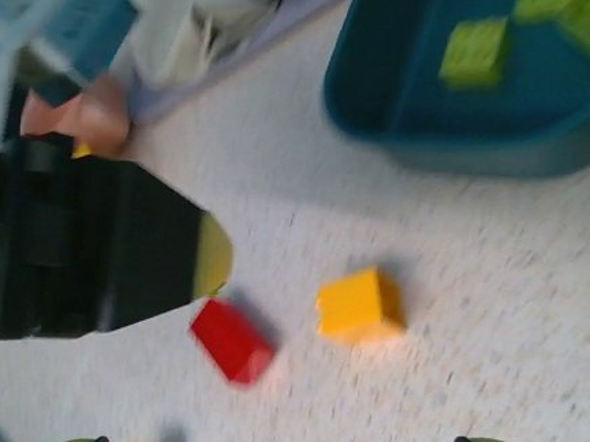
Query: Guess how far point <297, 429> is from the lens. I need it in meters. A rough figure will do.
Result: 0.32 meters
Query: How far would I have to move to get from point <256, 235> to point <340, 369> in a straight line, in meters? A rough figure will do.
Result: 0.13 meters
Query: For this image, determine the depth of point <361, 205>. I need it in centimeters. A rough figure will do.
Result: 36 centimeters
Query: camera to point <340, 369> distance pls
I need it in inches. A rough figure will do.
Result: 13 inches
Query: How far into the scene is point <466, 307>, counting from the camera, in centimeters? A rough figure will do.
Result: 29 centimeters
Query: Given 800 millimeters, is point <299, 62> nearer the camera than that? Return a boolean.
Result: true
